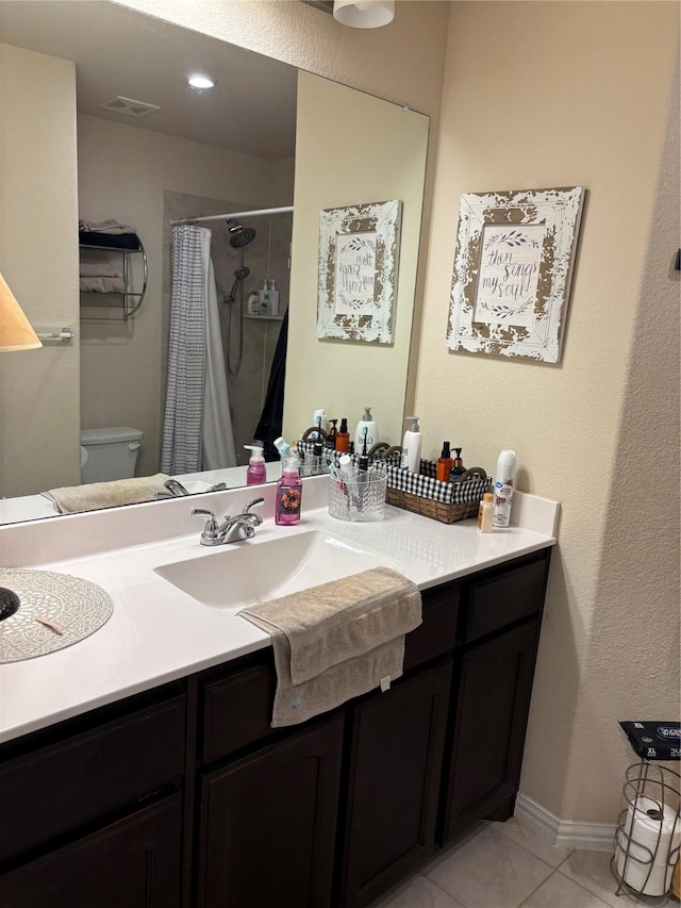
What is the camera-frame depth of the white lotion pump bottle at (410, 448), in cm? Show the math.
Opposite edges: (413, 416), (410, 473)
Physical span across the view ~ 17.5 cm
Span in pixels = sqrt((413 - 410)**2 + (473 - 416)**2) = 57 px
Focal length ~ 680 px
Distance = focal length * physical span / span in pixels = 680 * 17.5 / 57 = 208.8 cm
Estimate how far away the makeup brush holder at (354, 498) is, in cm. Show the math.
Opposite edges: (328, 495), (386, 495)
Physical span across the view ~ 16.5 cm
Span in pixels = 386 - 328 = 58 px
Distance = focal length * physical span / span in pixels = 680 * 16.5 / 58 = 193.4 cm
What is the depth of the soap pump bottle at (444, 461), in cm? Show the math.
Opposite edges: (445, 441), (443, 482)
Physical span across the view ~ 12.1 cm
Span in pixels = sqrt((445 - 443)**2 + (482 - 441)**2) = 41 px
Distance = focal length * physical span / span in pixels = 680 * 12.1 / 41 = 200.7 cm
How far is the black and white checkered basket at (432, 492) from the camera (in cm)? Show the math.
Opposite edges: (385, 471), (491, 487)
Physical span across the view ~ 31.4 cm
Span in pixels = sqrt((491 - 385)**2 + (487 - 471)**2) = 107 px
Distance = focal length * physical span / span in pixels = 680 * 31.4 / 107 = 199.6 cm
